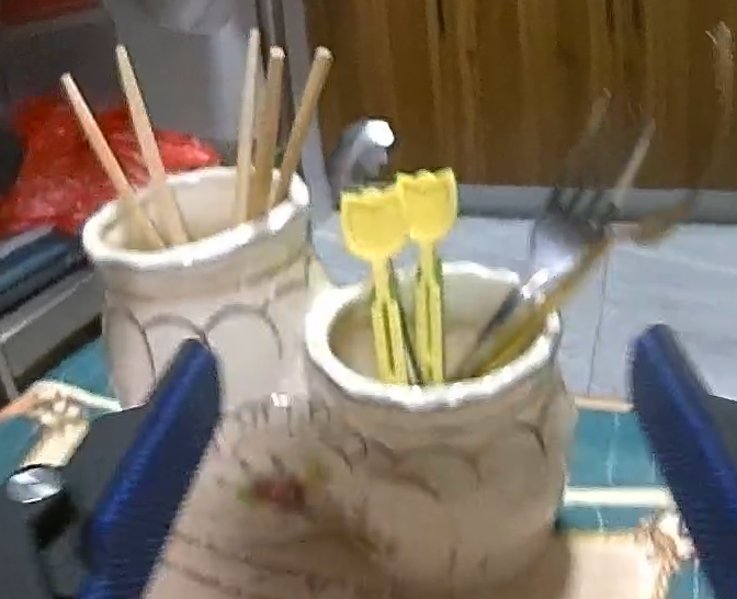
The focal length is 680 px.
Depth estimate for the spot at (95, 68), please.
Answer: I'd estimate 32.4 in.
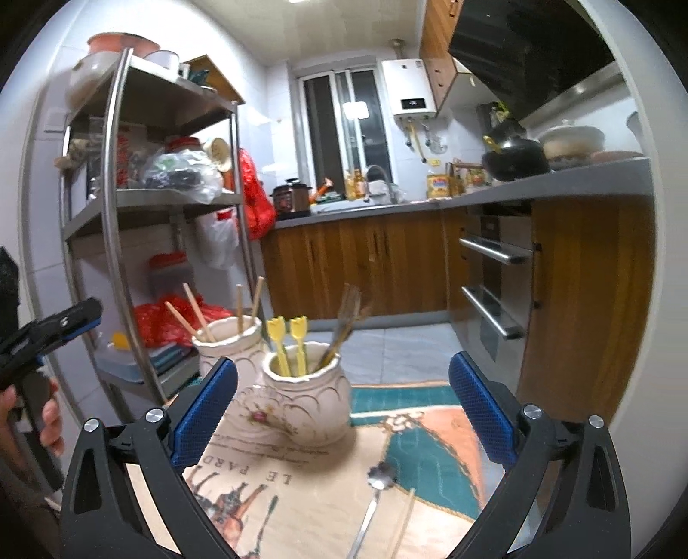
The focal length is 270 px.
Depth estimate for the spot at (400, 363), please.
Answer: I'd estimate 51.2 in.
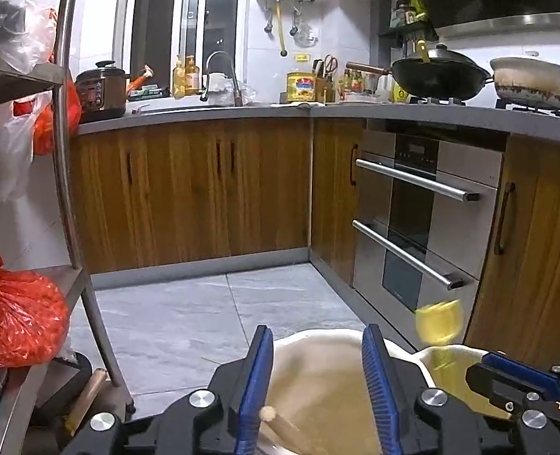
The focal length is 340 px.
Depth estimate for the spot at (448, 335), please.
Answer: I'd estimate 7.0 in.
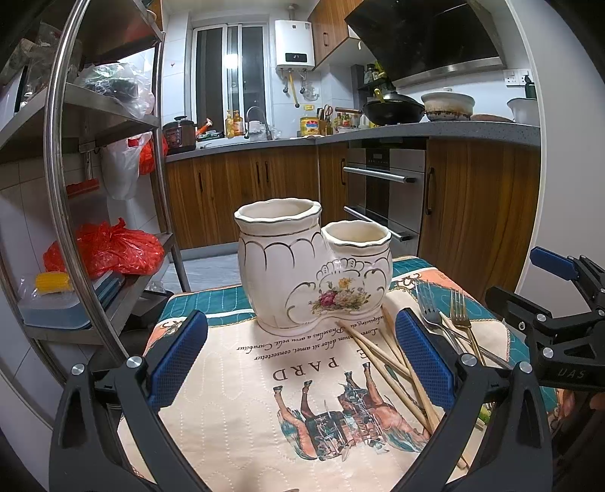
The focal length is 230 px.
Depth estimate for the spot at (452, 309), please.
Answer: I'd estimate 9.6 in.
